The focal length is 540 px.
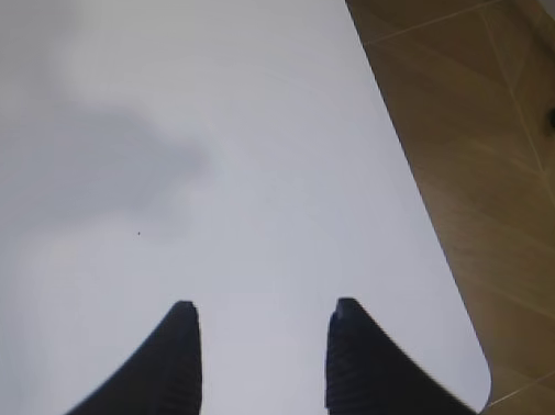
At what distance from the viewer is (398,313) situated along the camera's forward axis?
373 millimetres

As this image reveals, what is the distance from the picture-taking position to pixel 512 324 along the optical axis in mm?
1129

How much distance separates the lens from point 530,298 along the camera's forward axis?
114.4 centimetres

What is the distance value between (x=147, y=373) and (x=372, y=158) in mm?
310

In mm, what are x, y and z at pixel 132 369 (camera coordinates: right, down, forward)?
(-24, 26, 88)

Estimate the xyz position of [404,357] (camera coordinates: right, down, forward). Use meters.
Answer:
(0.022, 0.025, 0.093)

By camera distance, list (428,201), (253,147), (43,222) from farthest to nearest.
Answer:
(428,201) → (253,147) → (43,222)

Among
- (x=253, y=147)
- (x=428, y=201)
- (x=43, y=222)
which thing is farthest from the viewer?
(x=428, y=201)

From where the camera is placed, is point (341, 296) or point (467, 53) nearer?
point (341, 296)

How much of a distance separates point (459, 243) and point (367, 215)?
2.663ft

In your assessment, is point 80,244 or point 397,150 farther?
point 397,150

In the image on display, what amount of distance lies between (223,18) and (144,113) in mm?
85

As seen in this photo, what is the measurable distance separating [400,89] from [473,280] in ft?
1.38

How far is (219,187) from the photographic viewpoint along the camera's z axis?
0.35 meters

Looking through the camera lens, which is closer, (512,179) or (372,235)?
(372,235)

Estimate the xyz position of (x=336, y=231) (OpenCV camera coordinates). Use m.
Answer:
(0.040, 0.016, 0.368)

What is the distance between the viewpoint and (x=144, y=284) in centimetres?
33.9

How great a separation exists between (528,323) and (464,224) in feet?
0.80

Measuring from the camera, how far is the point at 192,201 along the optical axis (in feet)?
1.14

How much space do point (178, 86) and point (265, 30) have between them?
72mm

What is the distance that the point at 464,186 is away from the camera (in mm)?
1133

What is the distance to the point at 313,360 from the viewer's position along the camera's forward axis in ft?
1.17

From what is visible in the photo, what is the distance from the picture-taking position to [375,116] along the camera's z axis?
38.0cm
